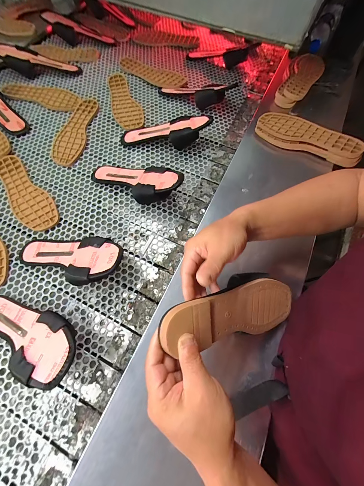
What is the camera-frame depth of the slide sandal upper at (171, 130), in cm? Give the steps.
Edge pixels: (121, 143), (212, 119)
Physical span across the view: about 26.2 cm
Apparent span = sqrt((212 - 121)^2 + (143 - 119)^2) = 94 px
Focal length: about 200 px
Distance = focal length * physical span / apparent span = 200 * 26.2 / 94 = 55.7 cm
